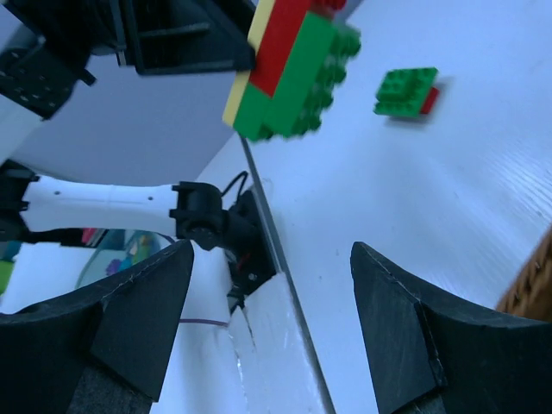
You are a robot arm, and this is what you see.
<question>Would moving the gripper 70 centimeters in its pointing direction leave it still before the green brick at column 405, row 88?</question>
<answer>No</answer>
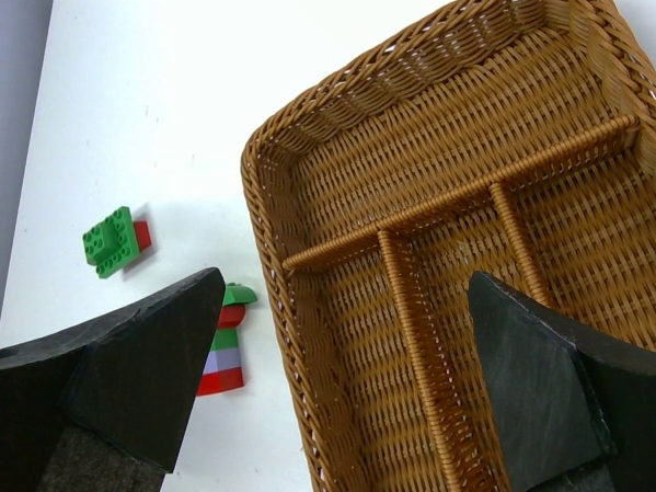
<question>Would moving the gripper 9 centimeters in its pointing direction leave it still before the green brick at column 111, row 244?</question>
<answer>Yes</answer>
